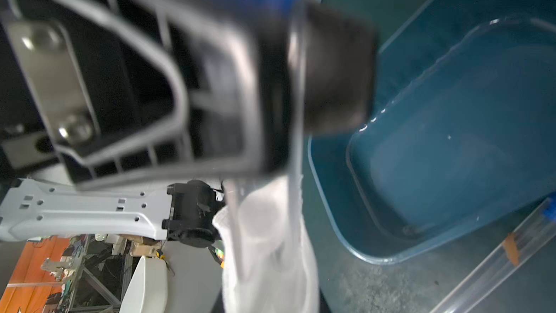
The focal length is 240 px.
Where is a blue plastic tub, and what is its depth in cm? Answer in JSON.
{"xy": [478, 134], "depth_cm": 21.5}
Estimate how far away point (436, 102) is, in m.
0.25
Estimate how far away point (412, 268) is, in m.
0.23
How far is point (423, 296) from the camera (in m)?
0.21
